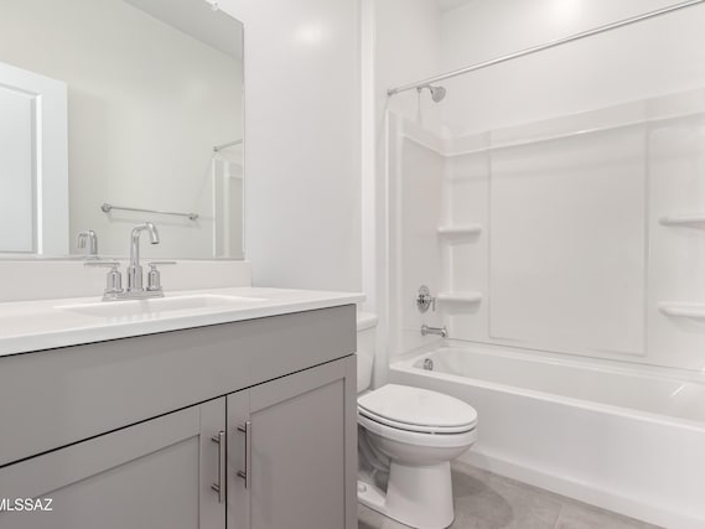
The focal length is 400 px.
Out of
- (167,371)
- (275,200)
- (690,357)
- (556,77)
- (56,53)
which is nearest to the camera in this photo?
(167,371)

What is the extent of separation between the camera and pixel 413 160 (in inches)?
92.7

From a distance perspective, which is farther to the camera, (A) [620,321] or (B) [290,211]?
(A) [620,321]

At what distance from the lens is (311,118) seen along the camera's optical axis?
1796mm

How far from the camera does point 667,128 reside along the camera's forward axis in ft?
6.90

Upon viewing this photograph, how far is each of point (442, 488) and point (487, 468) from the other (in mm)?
472

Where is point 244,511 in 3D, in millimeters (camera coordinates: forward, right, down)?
(819, -224, 511)

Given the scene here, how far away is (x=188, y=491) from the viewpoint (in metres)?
0.72

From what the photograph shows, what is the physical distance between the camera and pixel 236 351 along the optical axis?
0.81m

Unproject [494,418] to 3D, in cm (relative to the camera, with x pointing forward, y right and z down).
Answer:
(182, 64, 69)

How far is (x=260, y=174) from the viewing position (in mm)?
1559

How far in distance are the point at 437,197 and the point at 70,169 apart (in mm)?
2092

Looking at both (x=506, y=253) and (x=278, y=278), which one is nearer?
(x=278, y=278)

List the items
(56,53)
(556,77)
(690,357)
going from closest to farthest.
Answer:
1. (56,53)
2. (690,357)
3. (556,77)

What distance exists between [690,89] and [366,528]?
8.38 feet

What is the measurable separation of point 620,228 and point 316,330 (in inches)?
77.8

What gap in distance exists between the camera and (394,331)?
86.4 inches

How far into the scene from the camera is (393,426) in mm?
1405

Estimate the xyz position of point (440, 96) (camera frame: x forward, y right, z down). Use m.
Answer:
(2.28, 0.50, -0.96)

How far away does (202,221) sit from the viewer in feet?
4.50

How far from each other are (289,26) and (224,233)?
3.13ft

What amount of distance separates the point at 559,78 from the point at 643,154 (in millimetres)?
659

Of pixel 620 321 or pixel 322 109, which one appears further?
pixel 620 321
